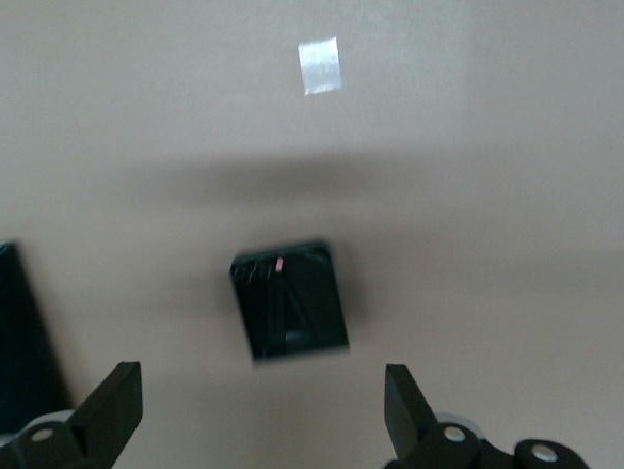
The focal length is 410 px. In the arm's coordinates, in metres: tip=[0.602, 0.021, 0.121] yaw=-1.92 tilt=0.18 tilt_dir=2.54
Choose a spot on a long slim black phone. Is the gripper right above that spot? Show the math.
Long slim black phone: pixel (0, 335)
Going straight down, the gripper lands at: (283, 262)
Error right in the picture: about -0.221 m
Error up in the picture: about -0.065 m
Picture right, in the arm's axes = (cos(yaw), sin(yaw)) = (cos(-1.92), sin(-1.92)) = (-0.342, -0.940)
Picture up, in the arm's axes = (-sin(yaw), cos(yaw)) = (0.940, -0.342)
Move = error right * picture right + error up * picture up = -0.221 * (-0.342, -0.940) + (-0.065) * (0.940, -0.342) = (0.014, 0.230) m
Target = tip + move = (0.602, 0.021) + (0.014, 0.230) = (0.616, 0.251) m
Length of the move = sqrt(0.014^2 + 0.230^2) = 0.230 m
Lined up (within 0.02 m)? 0.230 >= 0.02, so no
